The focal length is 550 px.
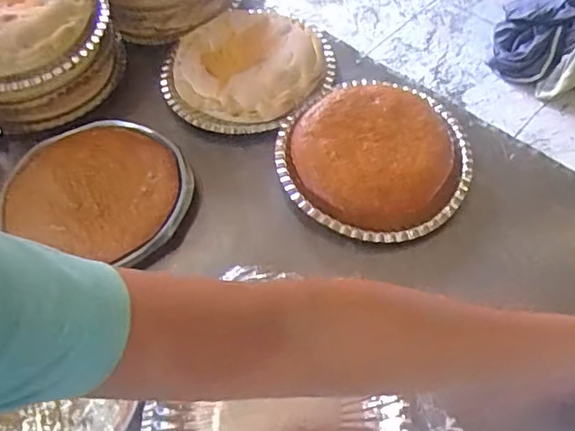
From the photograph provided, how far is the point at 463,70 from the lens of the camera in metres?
1.881

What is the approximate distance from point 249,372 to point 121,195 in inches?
13.51

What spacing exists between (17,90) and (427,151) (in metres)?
0.469

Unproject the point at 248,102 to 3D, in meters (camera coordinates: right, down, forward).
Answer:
(-0.046, -0.137, 0.664)

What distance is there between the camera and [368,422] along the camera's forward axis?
0.482 m

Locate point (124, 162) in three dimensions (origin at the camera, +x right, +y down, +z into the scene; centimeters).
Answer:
(-18.0, -6.0, 62.2)

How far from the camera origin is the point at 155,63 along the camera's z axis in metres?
0.797

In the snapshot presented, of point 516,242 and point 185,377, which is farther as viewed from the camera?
point 516,242

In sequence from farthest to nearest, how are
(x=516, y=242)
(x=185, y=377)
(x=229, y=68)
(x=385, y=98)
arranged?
(x=229, y=68) > (x=385, y=98) > (x=516, y=242) > (x=185, y=377)

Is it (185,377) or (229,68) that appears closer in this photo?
(185,377)

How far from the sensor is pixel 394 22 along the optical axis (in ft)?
6.650

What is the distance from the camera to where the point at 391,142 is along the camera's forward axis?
61.2 cm

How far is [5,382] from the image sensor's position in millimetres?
227

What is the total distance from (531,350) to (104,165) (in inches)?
18.36

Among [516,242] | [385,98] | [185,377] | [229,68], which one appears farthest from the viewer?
[229,68]

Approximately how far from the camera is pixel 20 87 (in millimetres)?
634

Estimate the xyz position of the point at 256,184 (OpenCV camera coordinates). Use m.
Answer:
(-0.034, -0.036, 0.628)

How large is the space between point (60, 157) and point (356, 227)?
344 millimetres

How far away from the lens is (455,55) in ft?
6.310

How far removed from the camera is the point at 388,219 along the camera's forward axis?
0.581 metres

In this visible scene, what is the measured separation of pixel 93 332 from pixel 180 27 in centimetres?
61.2

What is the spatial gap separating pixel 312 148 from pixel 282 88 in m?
0.096

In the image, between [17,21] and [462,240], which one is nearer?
[462,240]
